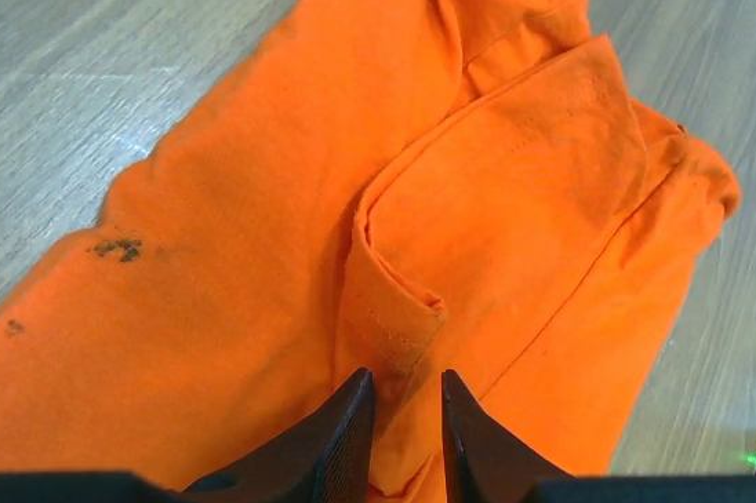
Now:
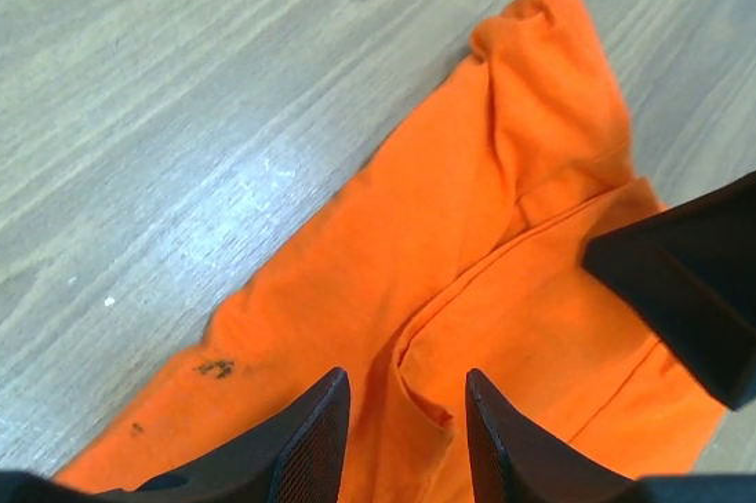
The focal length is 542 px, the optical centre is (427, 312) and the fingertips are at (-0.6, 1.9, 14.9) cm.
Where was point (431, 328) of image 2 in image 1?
[383, 205]
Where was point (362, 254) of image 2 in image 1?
[291, 117]
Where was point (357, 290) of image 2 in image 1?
[290, 160]
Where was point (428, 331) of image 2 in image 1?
[381, 209]
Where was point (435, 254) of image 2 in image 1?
[378, 119]
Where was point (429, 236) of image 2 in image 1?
[369, 98]
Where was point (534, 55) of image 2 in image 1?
out of view
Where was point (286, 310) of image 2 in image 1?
[203, 182]
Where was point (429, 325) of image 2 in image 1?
[379, 201]
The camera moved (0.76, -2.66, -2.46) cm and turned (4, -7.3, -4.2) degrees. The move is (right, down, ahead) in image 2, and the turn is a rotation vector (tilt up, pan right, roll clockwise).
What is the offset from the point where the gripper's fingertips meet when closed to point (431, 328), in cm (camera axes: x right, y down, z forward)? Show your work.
In image 1: (383, 205)
Lens distortion: small
Without the rotation = (383, 205) rotated by (-4, 7.3, 4.2) degrees = (459, 244)
Shift in y = 244 - 328 = -84 px
Pixels from centre = 244 - 312 = -68 px
Depth = (focal length × move down - pixels from centre × move ahead) / shift = (542 × (-2.66) - (-68) × (-2.46)) / (-84) = (-1441.72 - 167.28) / (-84) = -1609 / (-84) = 19.2 cm
Right of the camera = (x - centre x) × depth / focal length = (431 - 427) × 19.2 / 542 = 0.1 cm
Down from the camera = (y - centre y) × depth / focal length = (328 - 312) × 19.2 / 542 = 0.6 cm
From the fingertips = (right, down, depth) - fingertips = (0.1, 0.6, 19.2) - (-0.6, 1.9, 14.9) = (0.7, -1.3, 4.3) cm
Would the fingertips close on that exact spot? no
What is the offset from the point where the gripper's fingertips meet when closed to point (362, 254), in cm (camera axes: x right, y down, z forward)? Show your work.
In image 1: (291, 117)
Lens distortion: small
Without the rotation = (291, 117) rotated by (-4, 7.3, 4.2) degrees = (377, 156)
Shift in y = 156 - 254 = -98 px
Pixels from centre = 156 - 312 = -156 px
Depth = (focal length × move down - pixels from centre × move ahead) / shift = (542 × (-2.66) - (-156) × (-2.46)) / (-98) = (-1441.72 - 383.76) / (-98) = -1825.48 / (-98) = 18.6 cm
Right of the camera = (x - centre x) × depth / focal length = (362 - 427) × 18.6 / 542 = -2.2 cm
Down from the camera = (y - centre y) × depth / focal length = (254 - 312) × 18.6 / 542 = -2.0 cm
From the fingertips = (right, down, depth) - fingertips = (-2.2, -2.0, 18.6) - (-0.6, 1.9, 14.9) = (-1.6, -3.9, 3.7) cm
Would the fingertips close on that exact spot? no
